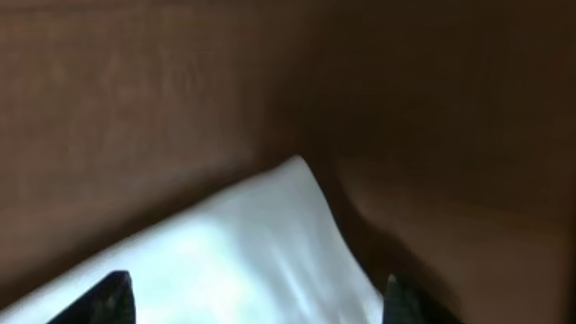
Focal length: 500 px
- Measure the spot at pixel x=17, y=167 to the spot at pixel x=48, y=71, straight line.
A. 0.8 centimetres
B. 1.6 centimetres
C. 3.2 centimetres
D. 0.4 centimetres
- C
- What's the straight distance from the spot at pixel x=249, y=272 over to the spot at pixel x=506, y=80?
A. 17.5 centimetres
B. 9.1 centimetres
- B
- how far the spot at pixel x=211, y=98 from the spot at pixel x=237, y=113
- 0.9 centimetres
